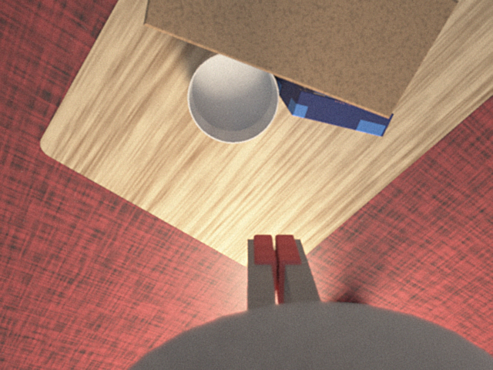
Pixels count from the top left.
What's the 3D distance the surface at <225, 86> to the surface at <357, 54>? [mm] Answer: About 198 mm.
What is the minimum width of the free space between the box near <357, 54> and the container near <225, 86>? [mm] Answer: About 11 mm.
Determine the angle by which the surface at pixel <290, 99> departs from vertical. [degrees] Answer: About 0 deg.
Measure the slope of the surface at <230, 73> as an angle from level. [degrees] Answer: About 0 deg.
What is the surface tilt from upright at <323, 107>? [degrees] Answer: About 90 deg.
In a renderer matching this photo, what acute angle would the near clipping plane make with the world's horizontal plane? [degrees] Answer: About 30 deg.
